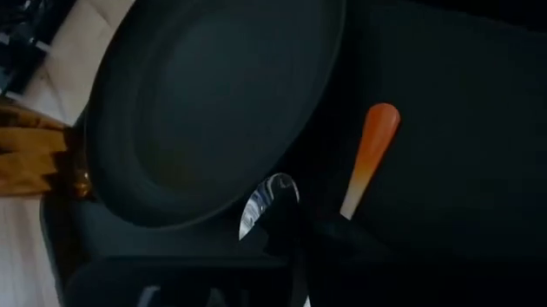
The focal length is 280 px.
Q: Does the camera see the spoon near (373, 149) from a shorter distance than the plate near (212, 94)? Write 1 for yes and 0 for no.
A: 1
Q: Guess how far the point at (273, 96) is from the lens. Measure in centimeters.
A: roughly 18.6 centimeters
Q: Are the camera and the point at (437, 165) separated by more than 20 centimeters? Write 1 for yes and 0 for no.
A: 0
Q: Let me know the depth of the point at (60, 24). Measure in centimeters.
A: roughly 49.7 centimeters
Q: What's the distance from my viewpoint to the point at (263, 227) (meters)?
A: roughly 0.072 meters
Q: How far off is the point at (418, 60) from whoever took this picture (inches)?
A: roughly 6.1 inches
